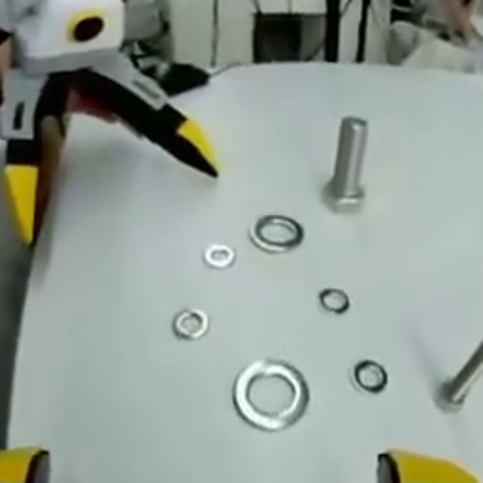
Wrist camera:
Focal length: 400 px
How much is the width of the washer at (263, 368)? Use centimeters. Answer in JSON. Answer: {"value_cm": 3.6}
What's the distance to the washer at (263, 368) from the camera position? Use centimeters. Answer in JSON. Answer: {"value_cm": 19.3}
